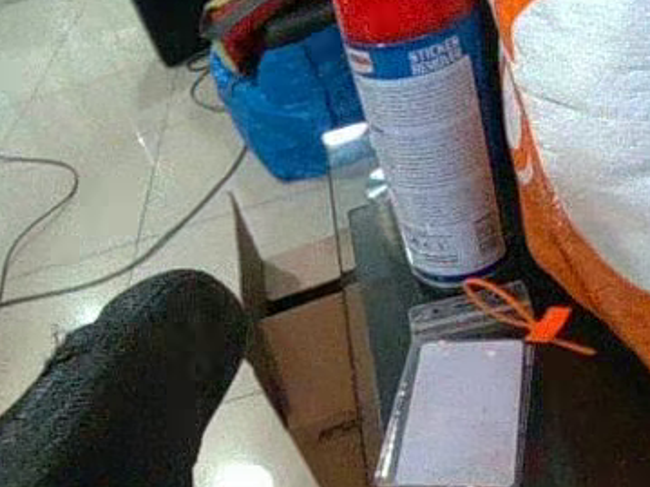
- Note to self: check how much farther the red-capped spray can at <413, 85> is from the camera than point <571, 169>. Measure in cm. Tell me briefly.
- Measured from the camera, the red-capped spray can at <413, 85> sits behind point <571, 169> by 8.4cm.
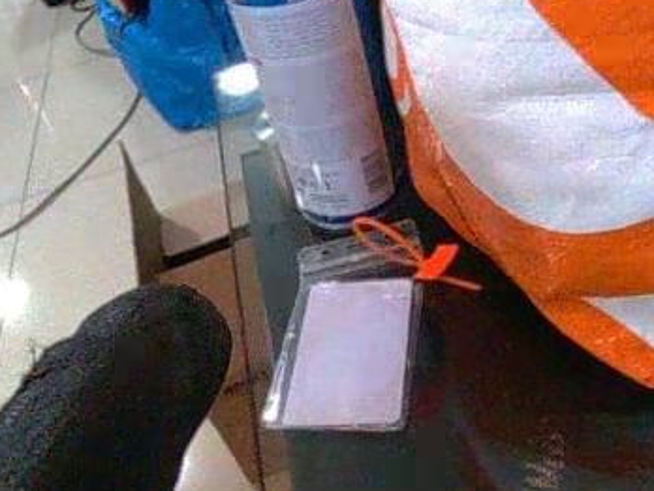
- Note to self: check how much farther point <335, 142> is from the camera than point <538, 469>. Measure in cm. Tell me briefly.
- Measured from the camera, point <335, 142> sits behind point <538, 469> by 8.8cm.
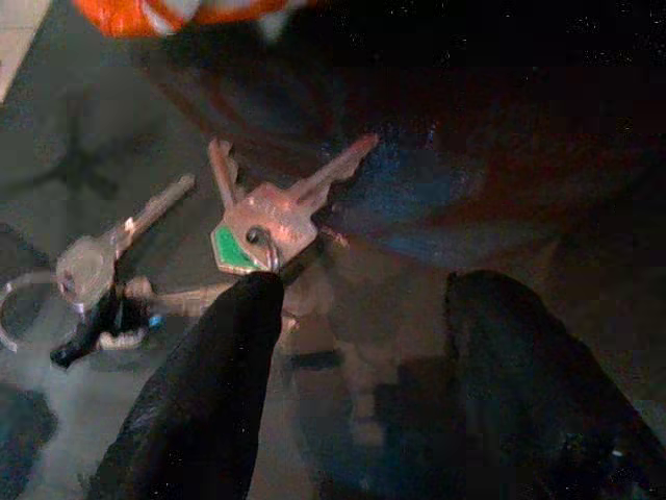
- Note to self: check how much farther point <86, 408> is from the camera than point <380, 424>. Measure in cm. Tell me briefly.
- Measured from the camera, point <86, 408> sits behind point <380, 424> by 2.1cm.
